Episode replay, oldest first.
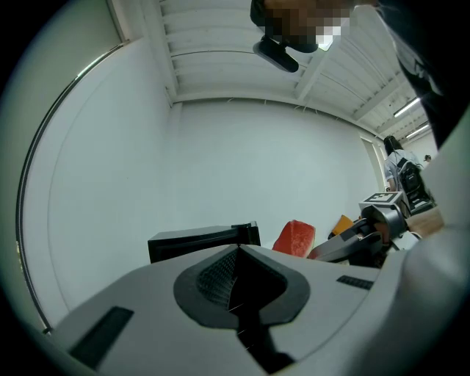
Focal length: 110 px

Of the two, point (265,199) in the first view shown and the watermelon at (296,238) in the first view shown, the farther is point (265,199) in the first view shown.
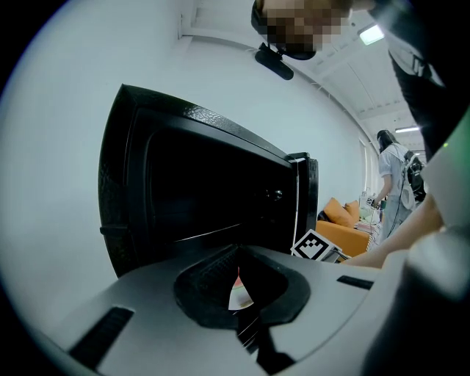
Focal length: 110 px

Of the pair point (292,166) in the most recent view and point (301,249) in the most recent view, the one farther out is point (292,166) in the most recent view.
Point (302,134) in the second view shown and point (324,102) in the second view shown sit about 106.6 centimeters from each other.
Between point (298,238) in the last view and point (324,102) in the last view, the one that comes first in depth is point (298,238) in the last view.
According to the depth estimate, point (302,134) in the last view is 107.6 centimeters from the camera.
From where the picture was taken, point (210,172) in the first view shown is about 110.1 centimeters away.
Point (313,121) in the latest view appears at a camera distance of 114.0 centimeters.
